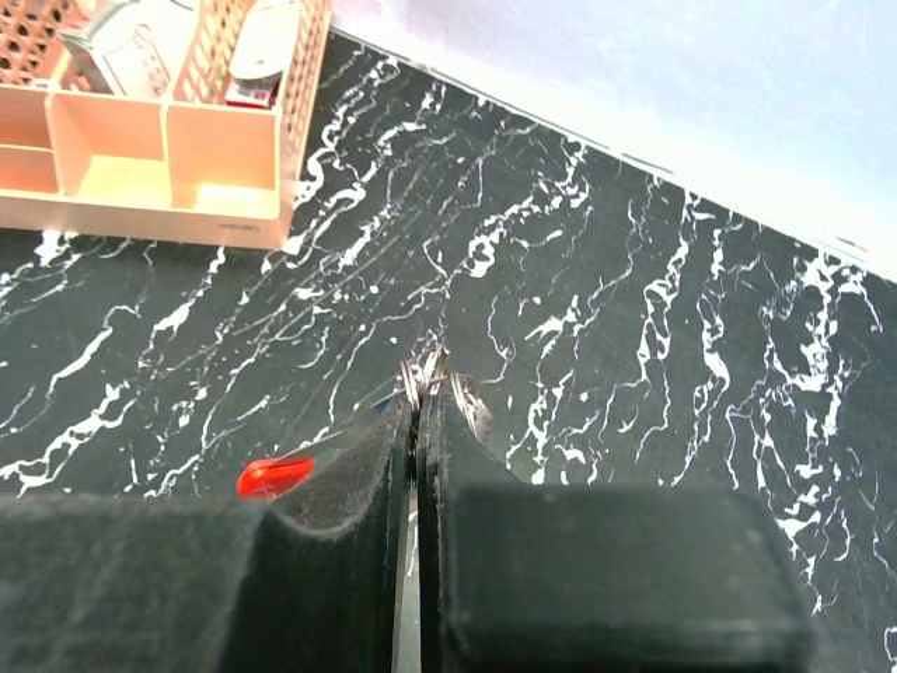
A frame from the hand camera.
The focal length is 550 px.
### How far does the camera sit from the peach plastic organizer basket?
Approx. 44 cm.

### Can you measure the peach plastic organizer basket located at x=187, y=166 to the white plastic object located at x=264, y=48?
Approx. 15 cm.

